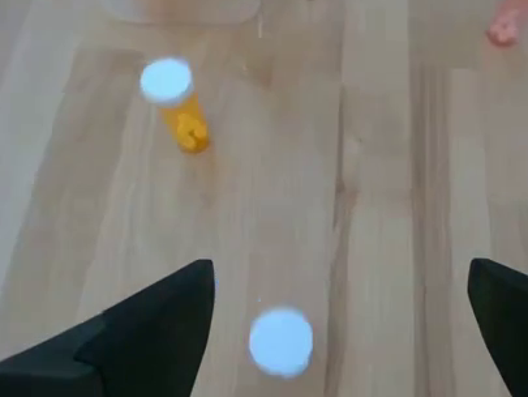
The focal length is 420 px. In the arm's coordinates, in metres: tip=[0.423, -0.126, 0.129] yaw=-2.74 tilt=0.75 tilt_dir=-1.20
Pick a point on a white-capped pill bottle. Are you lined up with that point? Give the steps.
White-capped pill bottle: pixel (278, 341)
Going straight down, the gripper lands at: (318, 334)
Error right in the picture: about -0.020 m
Error up in the picture: about -0.009 m
Picture right, in the arm's axes = (cos(yaw), sin(yaw)) = (cos(-2.74), sin(-2.74)) = (-0.920, -0.391)
Picture up, in the arm's axes = (-sin(yaw), cos(yaw)) = (0.391, -0.920)
Move = error right * picture right + error up * picture up = -0.020 * (-0.920, -0.391) + (-0.009) * (0.391, -0.920) = (0.015, 0.016) m
Goal = tip + move = (0.423, -0.126) + (0.015, 0.016) = (0.438, -0.110) m
Length of the move = sqrt(0.015^2 + 0.016^2) = 0.022 m
Lined up (within 0.02 m)? 0.022 >= 0.02, so no
